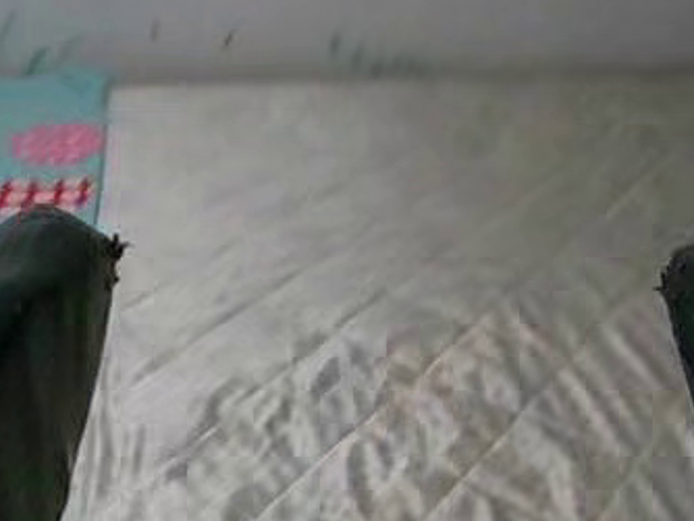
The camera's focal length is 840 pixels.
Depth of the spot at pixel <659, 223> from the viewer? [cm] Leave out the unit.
99.3
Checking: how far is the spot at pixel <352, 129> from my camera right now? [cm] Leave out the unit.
119.9
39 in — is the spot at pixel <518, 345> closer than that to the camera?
yes
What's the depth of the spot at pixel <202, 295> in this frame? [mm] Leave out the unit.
823
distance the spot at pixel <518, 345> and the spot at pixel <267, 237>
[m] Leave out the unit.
0.304
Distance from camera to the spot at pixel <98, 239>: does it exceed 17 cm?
no
